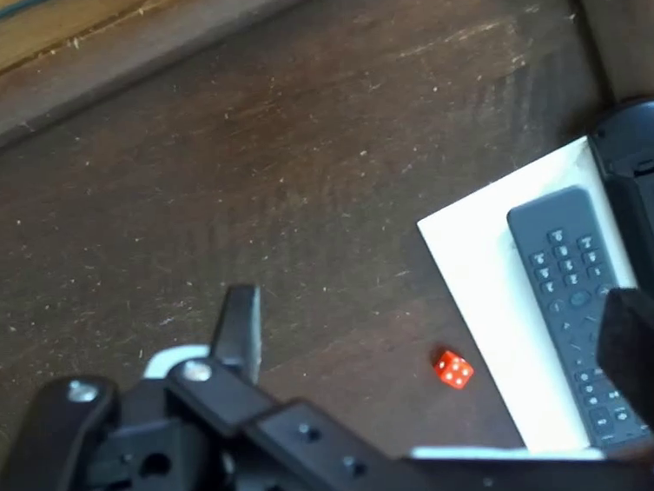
Input: As seen in the photo, which lies farther from the camera: pixel (x=362, y=454) or pixel (x=329, y=331)?
Output: pixel (x=329, y=331)
Input: between pixel (x=130, y=467) and pixel (x=373, y=238) which is further from camera
Output: pixel (x=373, y=238)
Input: Is the gap between the camera and pixel (x=597, y=194) smaller than 27 cm?
Output: no
Input: the camera and pixel (x=524, y=136) more than 80 cm apart?
Output: no
Input: How far from the camera would you say pixel (x=62, y=411) is, in centimeters? Just the number.
Output: 10.1
